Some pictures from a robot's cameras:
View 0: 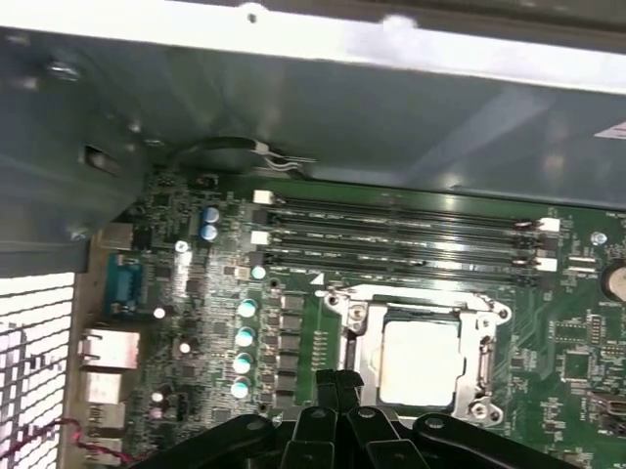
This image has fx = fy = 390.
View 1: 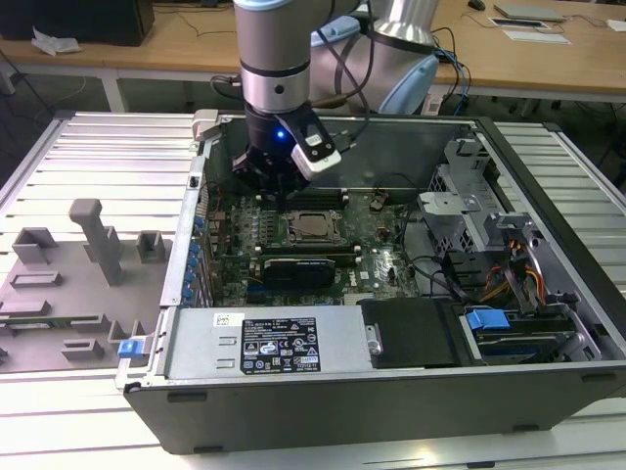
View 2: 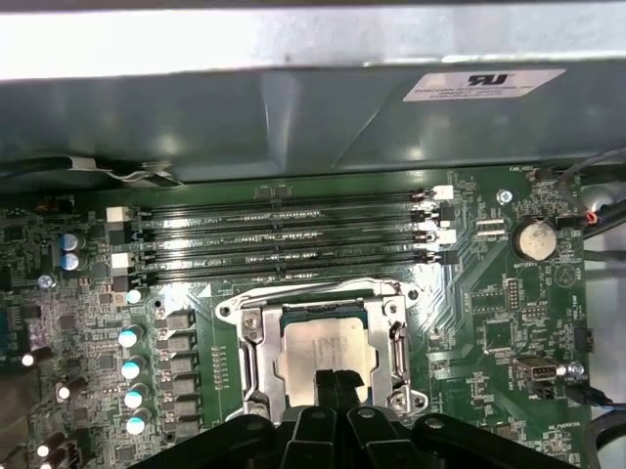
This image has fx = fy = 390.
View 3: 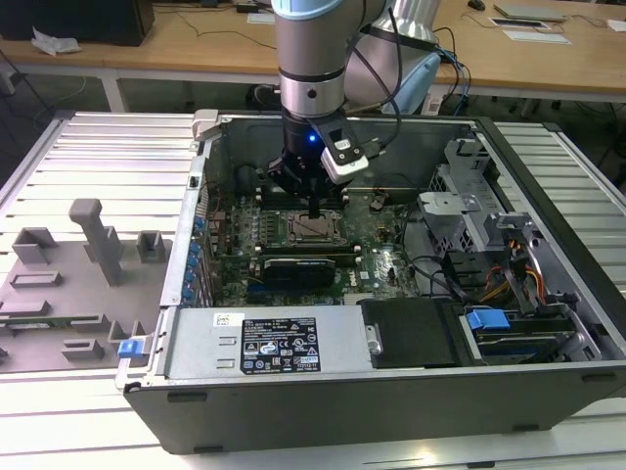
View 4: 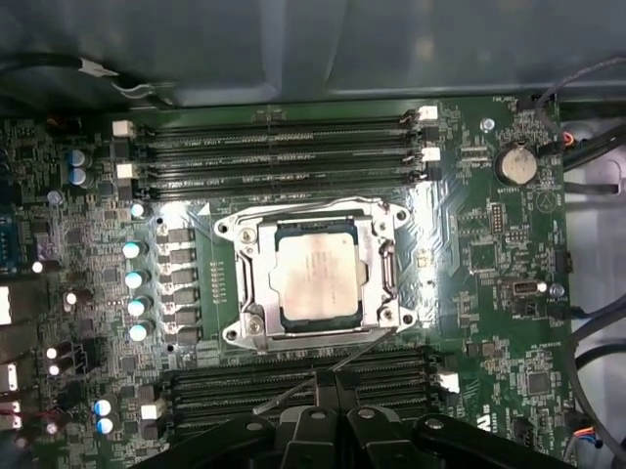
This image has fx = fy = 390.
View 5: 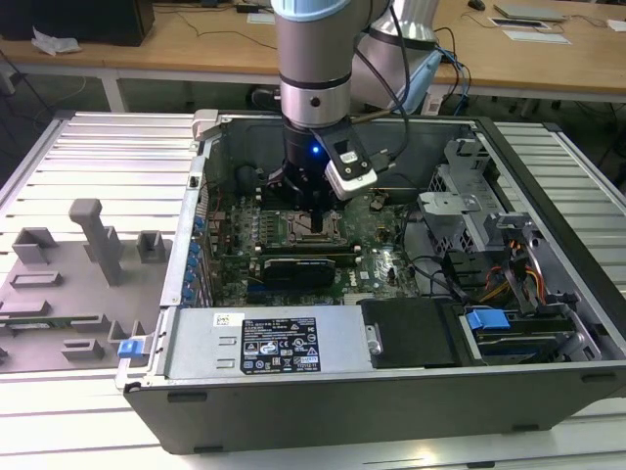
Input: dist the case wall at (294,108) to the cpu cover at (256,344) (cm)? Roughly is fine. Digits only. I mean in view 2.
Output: 13
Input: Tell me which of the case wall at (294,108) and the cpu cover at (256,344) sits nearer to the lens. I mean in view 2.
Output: case wall
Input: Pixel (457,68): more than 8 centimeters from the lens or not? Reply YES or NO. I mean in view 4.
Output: YES.
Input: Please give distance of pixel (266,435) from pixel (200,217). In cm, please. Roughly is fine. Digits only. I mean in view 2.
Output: 11
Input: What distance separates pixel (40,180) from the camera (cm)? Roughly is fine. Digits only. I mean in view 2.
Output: 15
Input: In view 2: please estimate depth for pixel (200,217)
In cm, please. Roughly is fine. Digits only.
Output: 19
